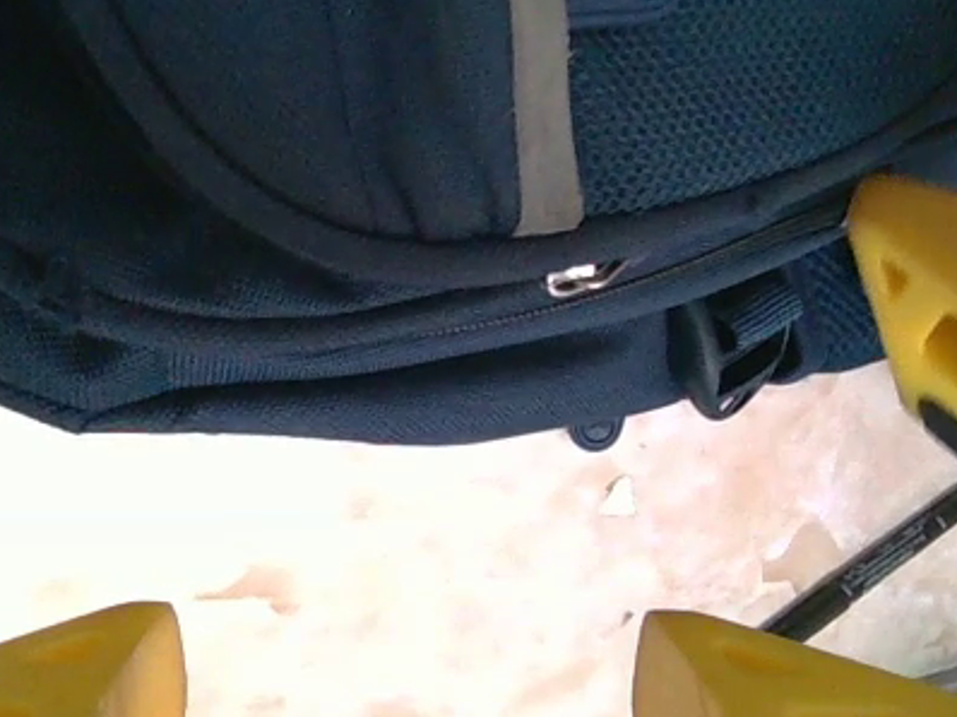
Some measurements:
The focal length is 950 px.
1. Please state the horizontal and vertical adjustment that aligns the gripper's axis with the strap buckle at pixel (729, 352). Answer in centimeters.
Right by 6.6 centimeters / down by 2.2 centimeters.
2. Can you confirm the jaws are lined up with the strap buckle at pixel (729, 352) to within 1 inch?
No.
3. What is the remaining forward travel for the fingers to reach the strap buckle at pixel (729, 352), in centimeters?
10.2 centimeters.
